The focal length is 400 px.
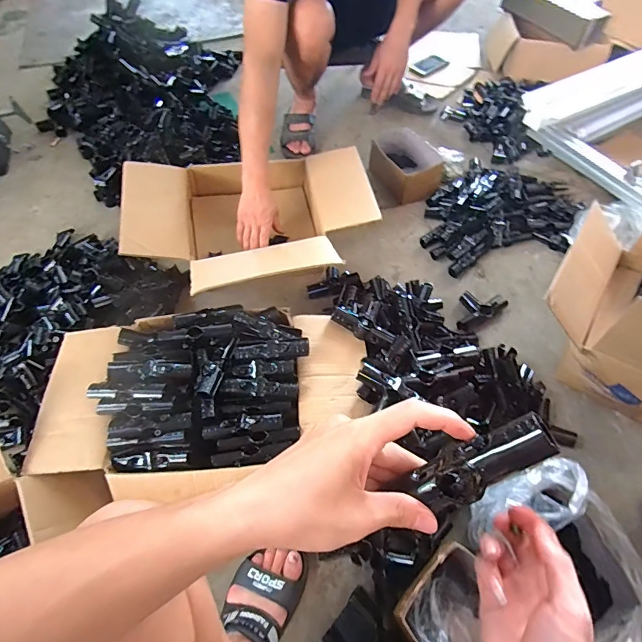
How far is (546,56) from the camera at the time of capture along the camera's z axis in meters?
1.443

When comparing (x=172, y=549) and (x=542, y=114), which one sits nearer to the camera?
(x=172, y=549)

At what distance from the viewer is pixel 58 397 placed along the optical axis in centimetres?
69.5

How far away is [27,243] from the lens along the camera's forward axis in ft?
3.497

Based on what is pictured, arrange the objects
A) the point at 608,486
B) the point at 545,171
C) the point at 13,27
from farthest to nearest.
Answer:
the point at 13,27, the point at 545,171, the point at 608,486

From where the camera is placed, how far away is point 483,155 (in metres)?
1.276

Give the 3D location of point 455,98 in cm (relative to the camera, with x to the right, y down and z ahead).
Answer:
(49.5, -81.9, 146.9)

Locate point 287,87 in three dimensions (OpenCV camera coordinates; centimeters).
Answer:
(-10.8, -74.0, 126.5)

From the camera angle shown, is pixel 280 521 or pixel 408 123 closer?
pixel 280 521

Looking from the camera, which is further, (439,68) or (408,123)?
(439,68)

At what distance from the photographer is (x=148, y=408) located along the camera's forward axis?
0.642m

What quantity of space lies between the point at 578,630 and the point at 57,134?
5.479 feet

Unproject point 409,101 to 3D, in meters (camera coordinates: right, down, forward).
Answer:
(0.316, -0.779, 1.416)

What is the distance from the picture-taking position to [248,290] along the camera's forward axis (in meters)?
0.988

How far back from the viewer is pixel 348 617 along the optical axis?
60.8cm

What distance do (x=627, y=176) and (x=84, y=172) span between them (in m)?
1.531

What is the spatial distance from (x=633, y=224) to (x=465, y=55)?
1088 mm

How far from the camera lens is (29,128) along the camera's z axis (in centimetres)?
128.2

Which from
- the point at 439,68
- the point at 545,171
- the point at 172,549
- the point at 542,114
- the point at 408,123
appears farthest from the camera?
the point at 439,68

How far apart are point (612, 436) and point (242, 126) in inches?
40.80

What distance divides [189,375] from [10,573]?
43.2cm

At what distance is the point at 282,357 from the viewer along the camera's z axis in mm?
702

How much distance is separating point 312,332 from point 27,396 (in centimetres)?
57.3
